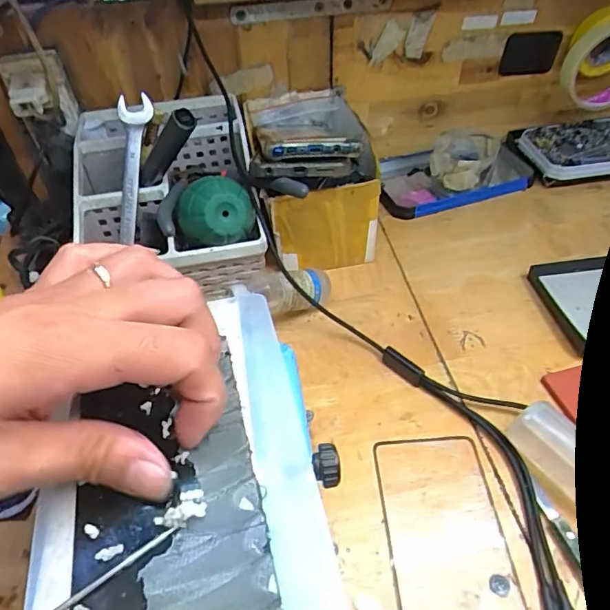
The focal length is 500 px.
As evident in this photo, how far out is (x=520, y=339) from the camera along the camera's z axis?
1.319ft

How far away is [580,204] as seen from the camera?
0.492 meters

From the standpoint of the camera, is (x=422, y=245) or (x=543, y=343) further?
(x=422, y=245)

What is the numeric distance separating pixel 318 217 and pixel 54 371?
29.2 cm

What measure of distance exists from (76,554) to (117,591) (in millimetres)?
21

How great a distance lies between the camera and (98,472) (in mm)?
186

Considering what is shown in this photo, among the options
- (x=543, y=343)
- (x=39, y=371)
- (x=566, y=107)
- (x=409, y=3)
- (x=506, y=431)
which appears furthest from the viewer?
(x=566, y=107)

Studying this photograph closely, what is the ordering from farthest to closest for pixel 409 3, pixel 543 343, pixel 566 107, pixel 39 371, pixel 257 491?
pixel 566 107
pixel 409 3
pixel 543 343
pixel 257 491
pixel 39 371

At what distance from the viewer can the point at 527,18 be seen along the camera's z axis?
46.7 centimetres

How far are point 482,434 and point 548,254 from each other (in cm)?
19.5

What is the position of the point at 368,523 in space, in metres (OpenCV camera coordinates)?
(0.040, 0.138, 0.315)

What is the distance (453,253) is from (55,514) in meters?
0.393

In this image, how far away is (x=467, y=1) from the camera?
458 mm

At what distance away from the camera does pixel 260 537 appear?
0.597 ft

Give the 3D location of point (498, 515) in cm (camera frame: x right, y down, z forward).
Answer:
(12.2, 13.2, 31.4)

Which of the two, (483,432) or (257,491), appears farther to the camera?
(483,432)

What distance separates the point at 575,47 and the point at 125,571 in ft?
1.843

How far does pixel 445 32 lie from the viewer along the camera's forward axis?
1.542 feet

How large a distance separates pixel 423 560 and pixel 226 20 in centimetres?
46.6

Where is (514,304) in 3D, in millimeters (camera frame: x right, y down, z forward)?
(180, 0, 427)

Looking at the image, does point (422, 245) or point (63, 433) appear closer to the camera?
point (63, 433)

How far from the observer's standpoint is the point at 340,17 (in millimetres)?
462

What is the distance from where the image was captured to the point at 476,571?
11.47 inches
